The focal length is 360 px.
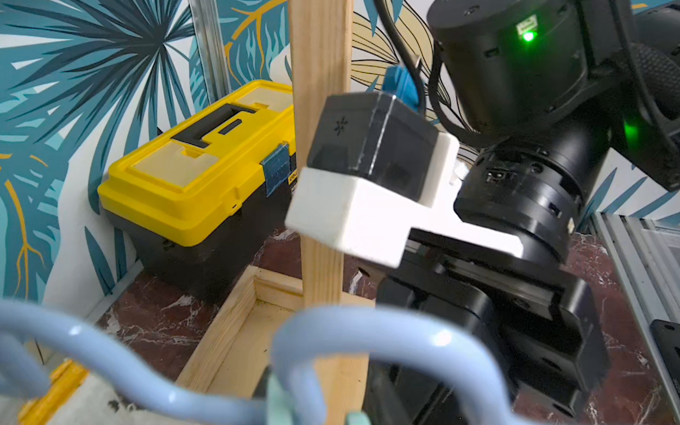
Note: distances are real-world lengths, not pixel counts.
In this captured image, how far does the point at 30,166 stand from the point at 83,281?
0.179 meters

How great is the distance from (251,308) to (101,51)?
0.393 metres

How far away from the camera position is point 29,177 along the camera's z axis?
0.418 meters

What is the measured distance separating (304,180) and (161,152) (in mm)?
437

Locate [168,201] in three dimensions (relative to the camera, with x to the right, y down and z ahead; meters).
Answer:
(-0.201, -0.013, 0.418)

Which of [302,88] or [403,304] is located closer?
[403,304]

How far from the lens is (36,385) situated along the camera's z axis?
2.76 inches

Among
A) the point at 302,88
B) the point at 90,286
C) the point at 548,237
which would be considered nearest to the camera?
the point at 548,237

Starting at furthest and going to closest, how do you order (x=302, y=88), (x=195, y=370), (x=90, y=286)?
(x=90, y=286) → (x=195, y=370) → (x=302, y=88)

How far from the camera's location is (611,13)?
152mm

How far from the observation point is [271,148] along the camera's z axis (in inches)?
21.10

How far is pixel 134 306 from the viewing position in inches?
20.75

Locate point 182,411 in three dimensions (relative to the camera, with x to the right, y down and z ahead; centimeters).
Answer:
(-2.7, 3.2, 6.5)

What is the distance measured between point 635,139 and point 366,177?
15.9 centimetres

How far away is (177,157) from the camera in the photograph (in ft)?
1.562

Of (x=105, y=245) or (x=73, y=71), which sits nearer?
(x=73, y=71)

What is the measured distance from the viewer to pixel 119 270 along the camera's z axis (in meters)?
0.582

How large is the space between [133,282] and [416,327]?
59.5 centimetres

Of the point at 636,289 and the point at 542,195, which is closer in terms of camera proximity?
the point at 542,195

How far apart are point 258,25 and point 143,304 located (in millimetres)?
476

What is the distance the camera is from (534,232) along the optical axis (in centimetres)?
16.7

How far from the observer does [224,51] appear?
680 millimetres

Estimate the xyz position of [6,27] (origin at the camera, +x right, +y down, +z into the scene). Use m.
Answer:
(-0.361, -0.187, 0.360)
